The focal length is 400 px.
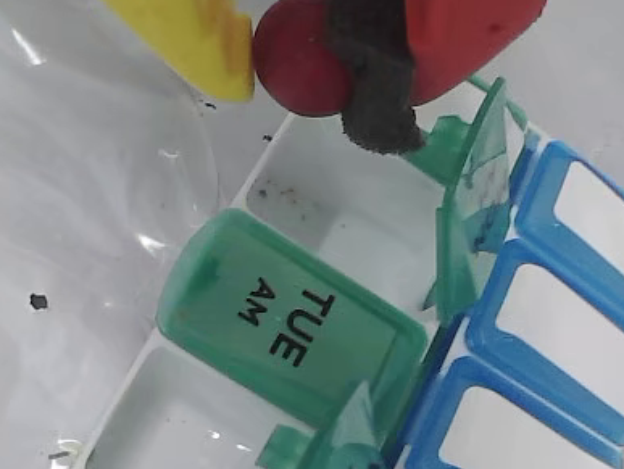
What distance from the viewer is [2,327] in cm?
15.6

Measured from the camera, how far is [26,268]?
0.162 m

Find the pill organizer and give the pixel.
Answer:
(337, 423)

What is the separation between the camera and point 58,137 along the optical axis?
0.569 feet

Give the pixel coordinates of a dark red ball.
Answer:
(297, 57)

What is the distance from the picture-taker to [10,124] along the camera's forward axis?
0.566 ft

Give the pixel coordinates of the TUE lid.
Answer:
(287, 318)
